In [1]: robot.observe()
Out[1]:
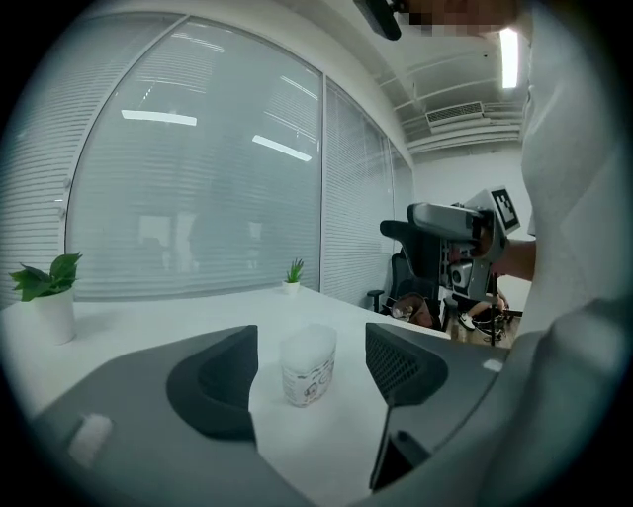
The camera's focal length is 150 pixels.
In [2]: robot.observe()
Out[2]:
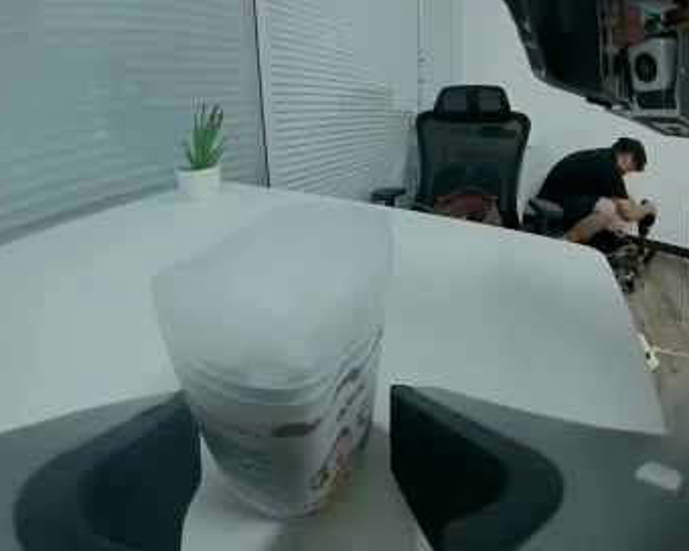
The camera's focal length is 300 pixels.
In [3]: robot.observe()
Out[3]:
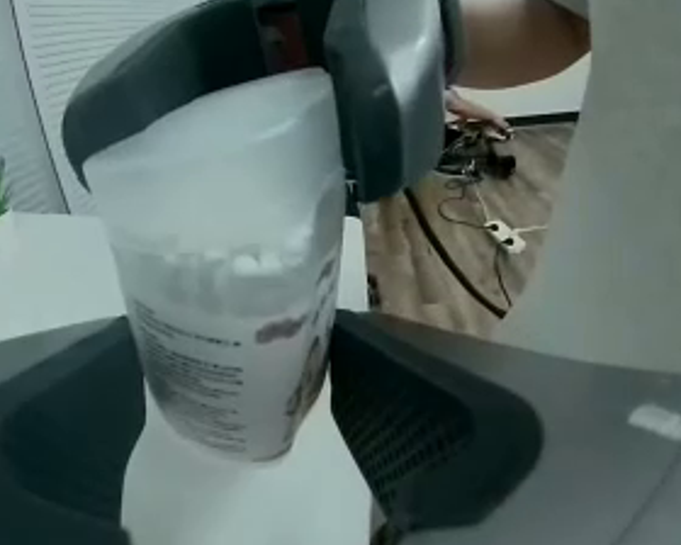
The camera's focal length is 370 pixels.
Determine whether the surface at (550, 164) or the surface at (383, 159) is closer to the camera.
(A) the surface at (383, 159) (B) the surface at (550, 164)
A
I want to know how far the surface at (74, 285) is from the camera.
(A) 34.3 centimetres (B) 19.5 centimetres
A
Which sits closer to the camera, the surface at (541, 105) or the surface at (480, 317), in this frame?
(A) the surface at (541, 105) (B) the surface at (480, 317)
B
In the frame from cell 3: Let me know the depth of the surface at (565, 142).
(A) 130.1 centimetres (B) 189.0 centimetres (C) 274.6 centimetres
C
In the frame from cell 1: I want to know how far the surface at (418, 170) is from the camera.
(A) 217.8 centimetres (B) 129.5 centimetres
A
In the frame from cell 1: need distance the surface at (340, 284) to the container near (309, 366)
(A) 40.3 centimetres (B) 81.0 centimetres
B
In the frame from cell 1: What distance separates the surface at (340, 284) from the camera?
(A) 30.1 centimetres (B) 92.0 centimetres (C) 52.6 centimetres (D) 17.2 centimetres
B
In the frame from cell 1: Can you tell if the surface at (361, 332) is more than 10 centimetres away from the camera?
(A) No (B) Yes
B
